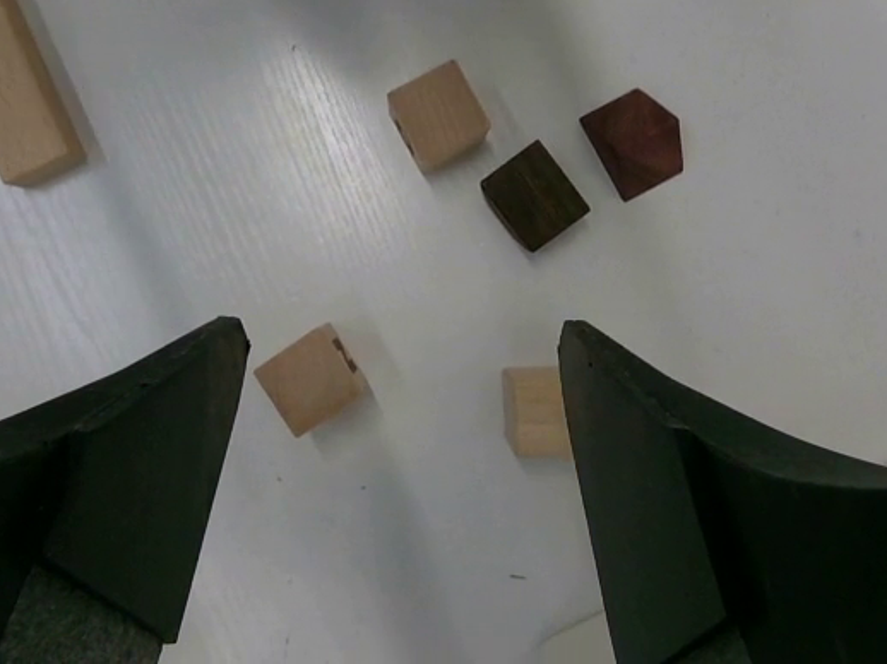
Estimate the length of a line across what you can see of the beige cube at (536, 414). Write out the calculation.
Actual size: about 3.2 cm
Endpoints: (533, 368), (539, 455)
Apparent size = sqrt((539 - 533)^2 + (455 - 368)^2) = 87 px
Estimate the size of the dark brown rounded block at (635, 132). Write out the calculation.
Actual size: about 3.9 cm
Endpoints: (618, 100), (661, 181)
Apparent size = sqrt((661 - 618)^2 + (181 - 100)^2) = 92 px
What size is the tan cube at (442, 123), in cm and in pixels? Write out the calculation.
Actual size: about 3.3 cm
Endpoints: (418, 77), (459, 154)
Apparent size = sqrt((459 - 418)^2 + (154 - 77)^2) = 87 px
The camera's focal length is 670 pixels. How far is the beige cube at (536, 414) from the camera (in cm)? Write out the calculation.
Distance from the camera = focal length * actual size / apparent size = 670 * 3.2 / 87 = 24.6 cm
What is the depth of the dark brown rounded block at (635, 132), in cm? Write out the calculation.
Distance from the camera = focal length * actual size / apparent size = 670 * 3.9 / 92 = 28.4 cm
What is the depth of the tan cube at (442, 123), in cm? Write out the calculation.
Distance from the camera = focal length * actual size / apparent size = 670 * 3.3 / 87 = 25.4 cm
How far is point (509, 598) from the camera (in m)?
0.275
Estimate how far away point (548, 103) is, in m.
0.285
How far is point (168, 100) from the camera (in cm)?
28.2
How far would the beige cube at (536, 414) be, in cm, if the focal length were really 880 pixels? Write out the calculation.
Distance from the camera = focal length * actual size / apparent size = 880 * 3.2 / 87 = 32.4 cm
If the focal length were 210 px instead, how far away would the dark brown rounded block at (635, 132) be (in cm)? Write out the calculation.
Distance from the camera = focal length * actual size / apparent size = 210 * 3.9 / 92 = 8.9 cm
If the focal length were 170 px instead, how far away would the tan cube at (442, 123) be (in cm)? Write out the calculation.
Distance from the camera = focal length * actual size / apparent size = 170 * 3.3 / 87 = 6.4 cm
